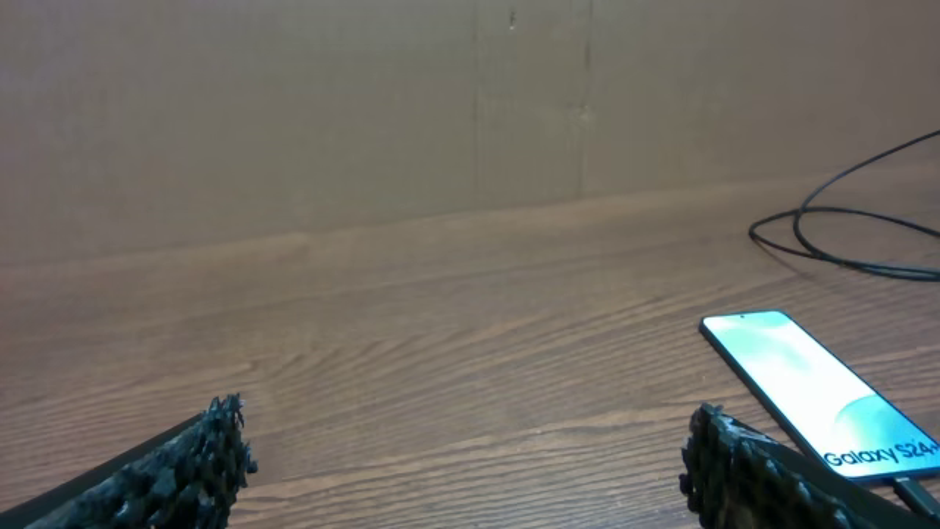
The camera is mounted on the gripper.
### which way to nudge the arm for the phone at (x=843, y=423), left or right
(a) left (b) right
b

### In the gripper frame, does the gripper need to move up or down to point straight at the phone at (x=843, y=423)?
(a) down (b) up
a

